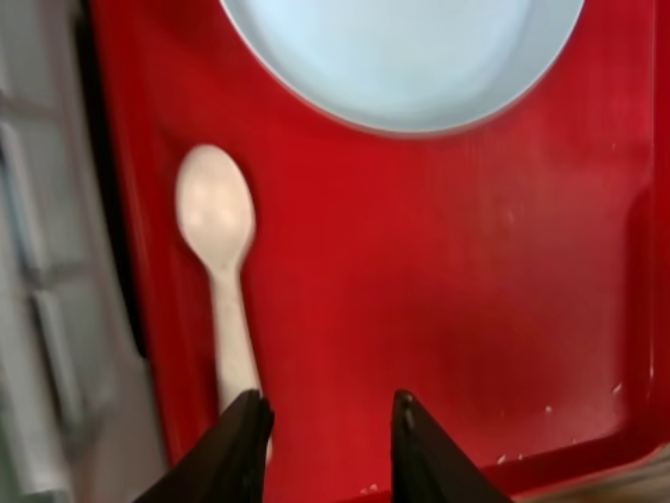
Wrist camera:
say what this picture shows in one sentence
A wrist camera view looks down past two black gripper fingers at a red tray with a white spoon and a pale, rounded dish in it.
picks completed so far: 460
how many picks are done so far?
460 picks
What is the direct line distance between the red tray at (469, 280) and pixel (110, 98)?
About 19.4 centimetres
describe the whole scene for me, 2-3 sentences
A glossy red tray fills most of the view, with a white spoon on its left side and a pale bluish-white dish partly cut off at the top. Two dark gripper fingers reach in from the bottom edge. A blurry grey object with lighter panels runs along the left side, outside the tray.
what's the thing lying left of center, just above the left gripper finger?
It's a white spoon.
